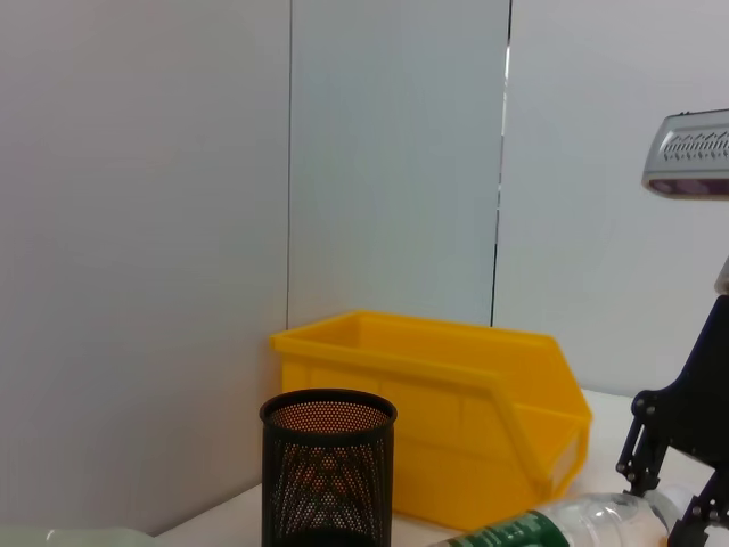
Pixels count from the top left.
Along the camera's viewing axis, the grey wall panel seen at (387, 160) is 672 millimeters out.
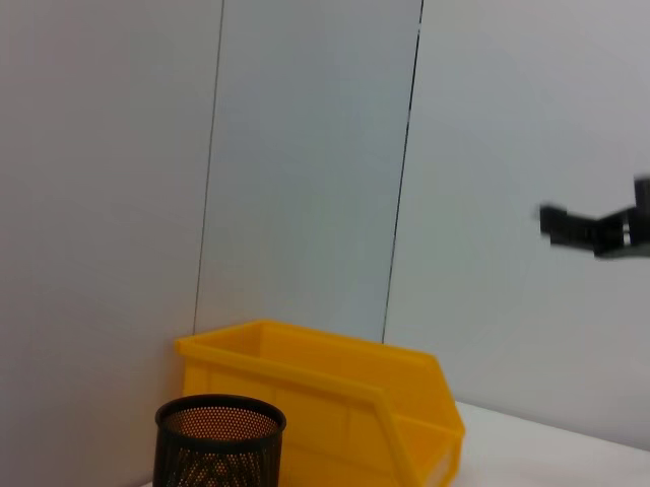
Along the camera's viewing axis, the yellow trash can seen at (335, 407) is 452 millimeters out.
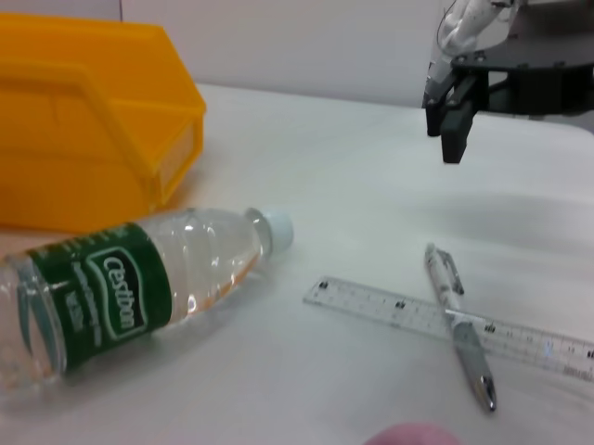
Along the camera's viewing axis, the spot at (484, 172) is 545 millimeters out.
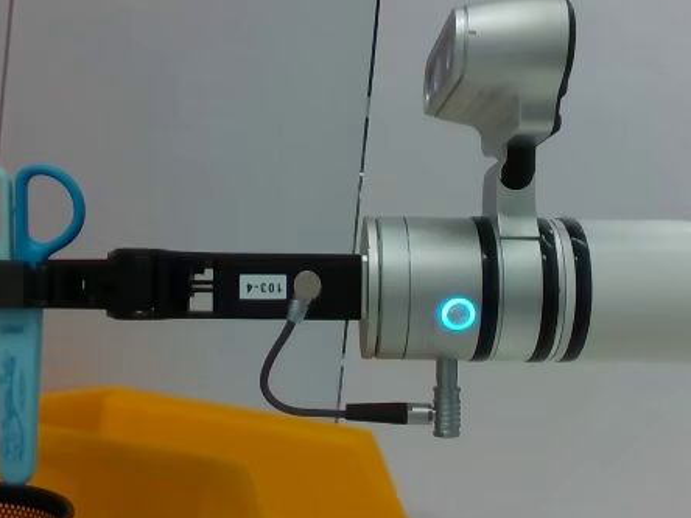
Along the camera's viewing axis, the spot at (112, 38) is 584 millimeters out.
